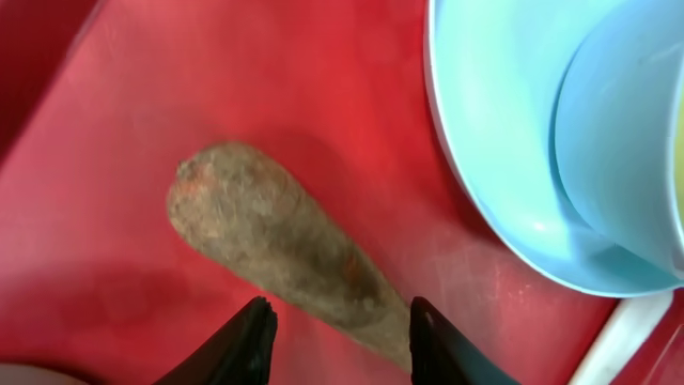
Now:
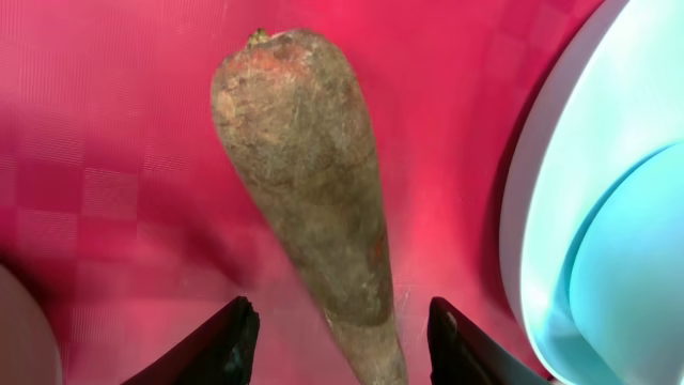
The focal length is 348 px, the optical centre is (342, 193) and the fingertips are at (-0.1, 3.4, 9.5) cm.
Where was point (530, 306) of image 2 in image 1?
[543, 237]
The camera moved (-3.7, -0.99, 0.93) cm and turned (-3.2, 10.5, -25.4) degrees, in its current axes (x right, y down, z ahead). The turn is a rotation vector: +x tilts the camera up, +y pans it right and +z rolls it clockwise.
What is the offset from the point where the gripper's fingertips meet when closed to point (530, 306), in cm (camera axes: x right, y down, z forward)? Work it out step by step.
In image 1: (543, 237)
Lens distortion: small
With the camera's turn undone = (543, 237) rotated by (3.2, -10.5, 25.4) degrees = (436, 277)
Parallax in x = 436 - 530 = -94 px
Pixels from centre = 436 - 342 = 94 px
Depth = (focal length * move right - pixels from centre * move ahead) / parallax = (348 * (-3.7) - 94 * 0.93) / (-94) = (-1287.6 - 87.42) / (-94) = -1375.02 / (-94) = 14.6 cm
Right of the camera = (x - centre x) * depth / focal length = (530 - 342) * 14.6 / 348 = 7.9 cm
Down from the camera = (y - centre y) * depth / focal length = (306 - 193) * 14.6 / 348 = 4.7 cm
Offset = (right, down, depth) - fingertips = (7.9, 4.7, 14.6) - (-0.1, 3.4, 9.5) = (8.0, 1.3, 5.1) cm
Would the fingertips close on that exact spot? no
